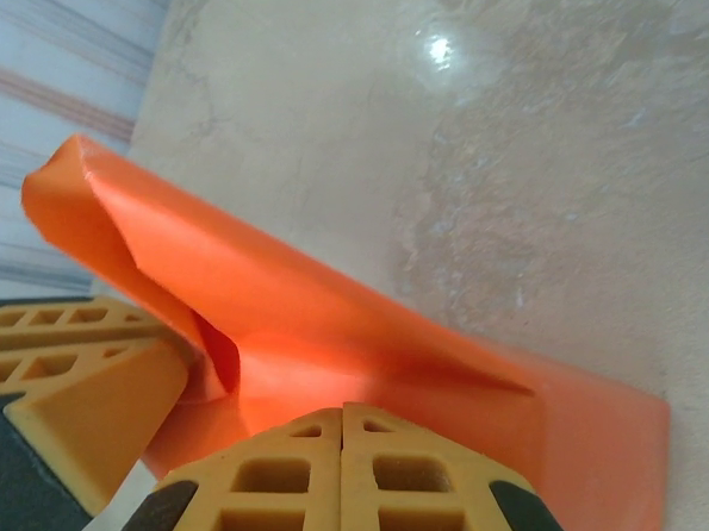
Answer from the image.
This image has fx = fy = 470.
The image puts pixel column 308, row 317 at a depth of 8.6 cm.
The 3D distance between pixel column 661, row 81 and pixel column 48, row 324 comes to 26.5 cm.
The direct distance between pixel column 697, row 149 and pixel column 308, row 317 works out to 20.1 cm.
Going straight from pixel column 279, row 161 to pixel column 63, row 460 covers 31.8 cm.
The camera's distance to pixel column 279, row 161 comes out to 39.3 cm.
